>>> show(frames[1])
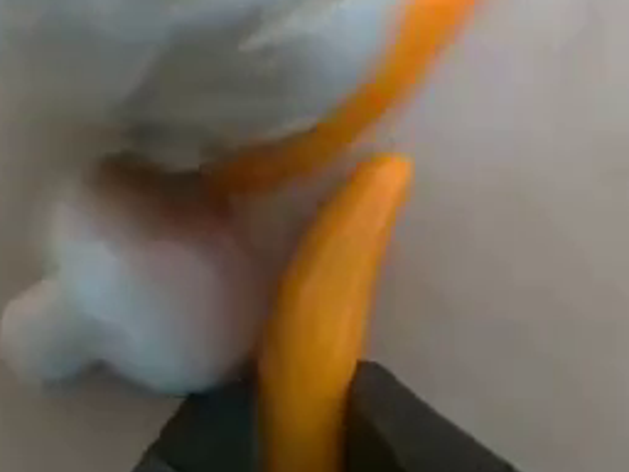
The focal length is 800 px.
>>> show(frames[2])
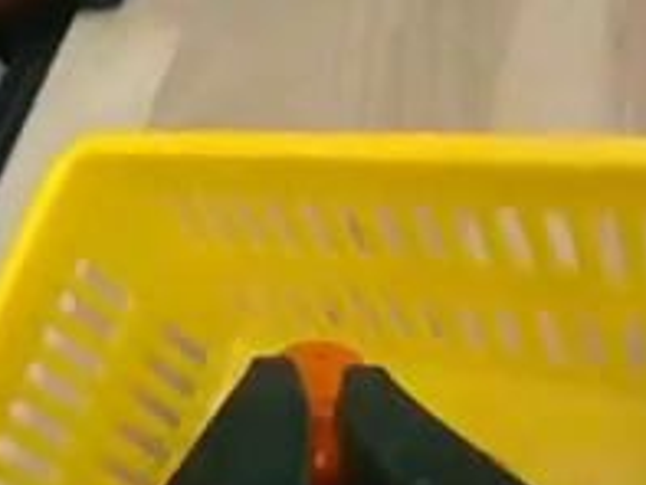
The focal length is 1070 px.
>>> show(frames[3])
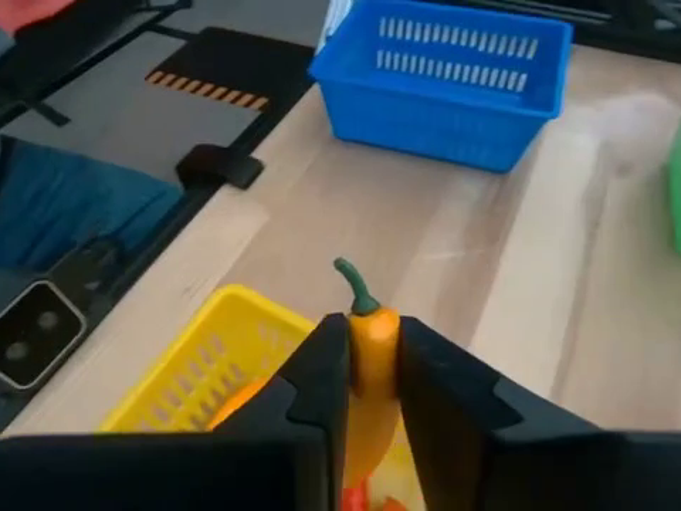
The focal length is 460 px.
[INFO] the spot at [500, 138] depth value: 28.6 cm.
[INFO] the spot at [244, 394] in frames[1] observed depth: 9.1 cm.
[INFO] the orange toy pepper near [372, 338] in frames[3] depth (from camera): 9.7 cm.
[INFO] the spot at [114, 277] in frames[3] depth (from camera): 26.1 cm.
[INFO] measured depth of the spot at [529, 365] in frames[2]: 19.0 cm.
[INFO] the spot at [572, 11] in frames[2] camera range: 23.9 cm.
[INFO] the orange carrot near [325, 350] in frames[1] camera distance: 9.7 cm.
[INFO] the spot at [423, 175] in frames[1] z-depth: 11.2 cm.
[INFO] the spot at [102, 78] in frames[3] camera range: 191.5 cm.
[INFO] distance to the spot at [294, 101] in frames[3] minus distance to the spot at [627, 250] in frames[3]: 9.6 cm.
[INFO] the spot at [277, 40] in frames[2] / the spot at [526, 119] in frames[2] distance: 7.5 cm.
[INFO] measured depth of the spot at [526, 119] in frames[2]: 22.8 cm.
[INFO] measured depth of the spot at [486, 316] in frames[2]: 18.4 cm.
